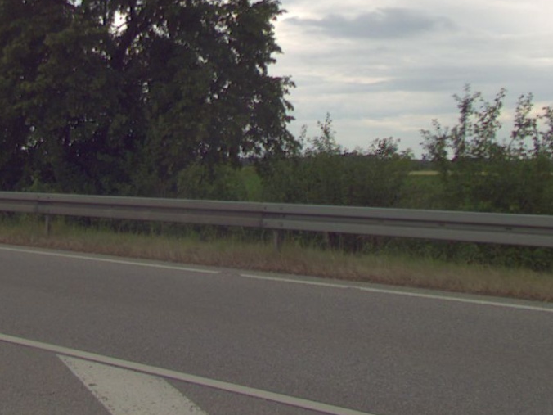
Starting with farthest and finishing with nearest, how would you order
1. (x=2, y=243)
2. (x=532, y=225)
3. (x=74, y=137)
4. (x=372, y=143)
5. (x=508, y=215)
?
(x=74, y=137)
(x=372, y=143)
(x=2, y=243)
(x=508, y=215)
(x=532, y=225)

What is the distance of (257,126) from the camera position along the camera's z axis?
61.0 feet

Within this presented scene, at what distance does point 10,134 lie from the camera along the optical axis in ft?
57.9

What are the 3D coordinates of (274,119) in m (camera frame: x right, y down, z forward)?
(-0.08, -1.99, 19.22)

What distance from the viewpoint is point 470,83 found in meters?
11.1

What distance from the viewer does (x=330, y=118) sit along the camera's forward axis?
13.3 m

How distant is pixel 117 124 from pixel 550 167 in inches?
333

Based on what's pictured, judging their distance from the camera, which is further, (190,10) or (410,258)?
(190,10)

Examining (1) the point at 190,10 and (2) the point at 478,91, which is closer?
(2) the point at 478,91

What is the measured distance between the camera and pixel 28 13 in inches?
777

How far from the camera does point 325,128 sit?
44.2ft

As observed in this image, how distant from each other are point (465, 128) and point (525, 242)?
2778mm

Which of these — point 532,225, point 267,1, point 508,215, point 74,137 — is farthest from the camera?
point 267,1

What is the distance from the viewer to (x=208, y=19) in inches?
673

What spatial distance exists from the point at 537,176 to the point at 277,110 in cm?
836

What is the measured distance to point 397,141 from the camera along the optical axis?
14.7 metres

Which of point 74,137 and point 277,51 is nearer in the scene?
point 74,137

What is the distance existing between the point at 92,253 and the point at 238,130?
6668 millimetres

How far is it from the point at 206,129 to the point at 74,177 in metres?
2.83

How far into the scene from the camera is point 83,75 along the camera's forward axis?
16.4 m

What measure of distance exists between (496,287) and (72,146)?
13562 mm

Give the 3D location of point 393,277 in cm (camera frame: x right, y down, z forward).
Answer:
(117, 69, 908)

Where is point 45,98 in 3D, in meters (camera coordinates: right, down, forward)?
(-4.73, -2.17, 16.28)
